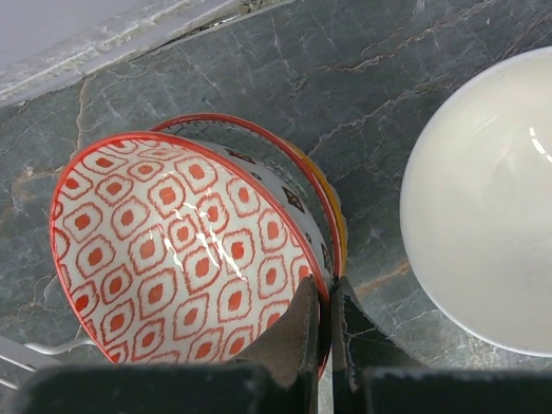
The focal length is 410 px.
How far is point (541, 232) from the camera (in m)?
0.183
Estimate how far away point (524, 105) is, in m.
0.163
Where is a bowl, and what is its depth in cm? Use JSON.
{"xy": [535, 192], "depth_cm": 18.5}
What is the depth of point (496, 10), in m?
0.201
